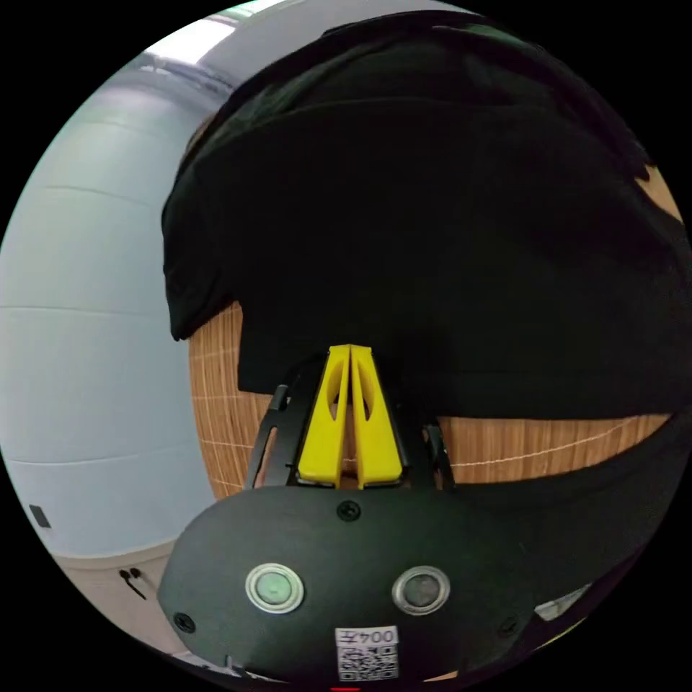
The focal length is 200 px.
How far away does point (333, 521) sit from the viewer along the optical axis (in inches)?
1.66

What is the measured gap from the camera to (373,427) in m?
0.075

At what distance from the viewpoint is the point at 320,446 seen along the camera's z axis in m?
0.068

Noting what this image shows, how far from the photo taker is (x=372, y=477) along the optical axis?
0.197 ft

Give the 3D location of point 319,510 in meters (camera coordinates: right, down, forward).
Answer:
(-0.008, 0.043, 0.044)

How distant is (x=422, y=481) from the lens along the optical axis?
0.187 feet

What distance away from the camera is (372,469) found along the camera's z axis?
0.203ft

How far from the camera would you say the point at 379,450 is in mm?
67

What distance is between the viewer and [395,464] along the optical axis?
0.063 metres

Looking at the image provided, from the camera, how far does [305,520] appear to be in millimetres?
42
